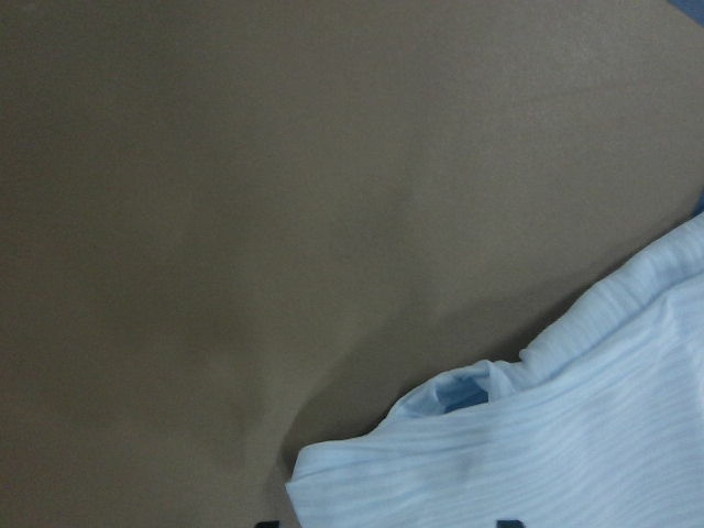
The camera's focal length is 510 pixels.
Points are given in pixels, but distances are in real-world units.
Estimate the distance that separates pixel (282,421) and pixel (235,156). approx. 93 millimetres
Estimate depth: pixel (155,73). approx. 169 millimetres
Camera-to-pixel (499,253) range? approx. 195 millimetres
